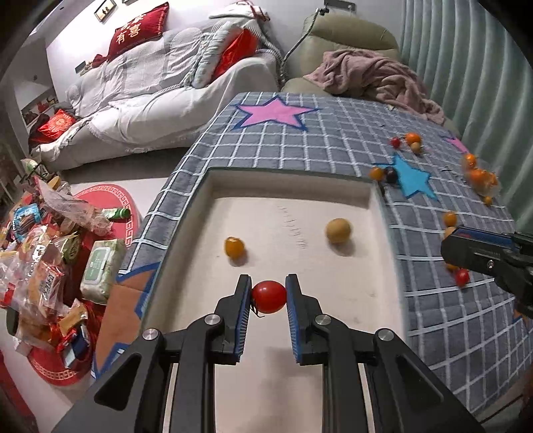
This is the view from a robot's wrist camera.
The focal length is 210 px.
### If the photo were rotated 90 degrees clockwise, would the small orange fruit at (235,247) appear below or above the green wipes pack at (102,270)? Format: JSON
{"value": "below"}

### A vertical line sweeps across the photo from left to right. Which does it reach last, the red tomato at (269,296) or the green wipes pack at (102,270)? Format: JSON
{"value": "the red tomato"}

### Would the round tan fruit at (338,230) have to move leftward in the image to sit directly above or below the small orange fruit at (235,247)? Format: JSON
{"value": "yes"}

